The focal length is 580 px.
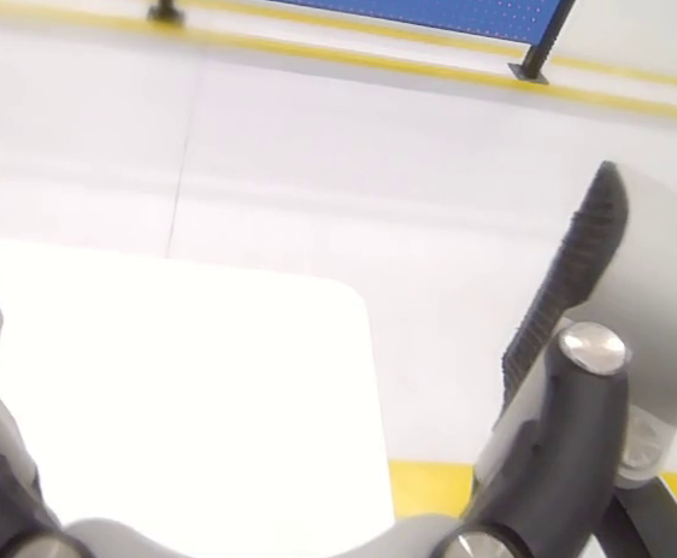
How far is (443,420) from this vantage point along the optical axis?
119.8 centimetres

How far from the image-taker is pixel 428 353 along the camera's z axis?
1279mm

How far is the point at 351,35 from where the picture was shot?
6.612 ft

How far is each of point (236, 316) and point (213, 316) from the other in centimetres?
1.8

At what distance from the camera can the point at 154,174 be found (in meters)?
1.392

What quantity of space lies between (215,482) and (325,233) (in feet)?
3.490

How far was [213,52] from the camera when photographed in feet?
5.783

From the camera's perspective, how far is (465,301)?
1388 millimetres

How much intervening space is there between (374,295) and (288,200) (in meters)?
0.328

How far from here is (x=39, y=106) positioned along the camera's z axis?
1.430m

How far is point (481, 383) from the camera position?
126.7cm

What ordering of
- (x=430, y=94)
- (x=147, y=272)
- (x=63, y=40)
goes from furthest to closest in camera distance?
(x=430, y=94) > (x=63, y=40) > (x=147, y=272)

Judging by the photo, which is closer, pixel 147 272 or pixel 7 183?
pixel 147 272

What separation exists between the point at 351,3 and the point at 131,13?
0.768 m

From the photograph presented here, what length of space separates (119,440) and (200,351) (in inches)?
3.30

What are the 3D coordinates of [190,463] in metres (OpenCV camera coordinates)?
(-0.093, 0.114, 0.380)

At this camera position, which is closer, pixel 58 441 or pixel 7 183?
pixel 58 441

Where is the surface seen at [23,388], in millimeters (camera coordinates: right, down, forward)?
(-207, 72, 378)

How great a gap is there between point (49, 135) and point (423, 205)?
0.990 meters

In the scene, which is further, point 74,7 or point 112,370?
point 74,7

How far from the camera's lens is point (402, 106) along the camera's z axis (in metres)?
1.812

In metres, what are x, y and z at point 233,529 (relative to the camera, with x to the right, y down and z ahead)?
(-0.063, 0.146, 0.363)

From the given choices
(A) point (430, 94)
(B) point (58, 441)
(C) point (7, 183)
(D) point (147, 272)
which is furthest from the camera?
(A) point (430, 94)
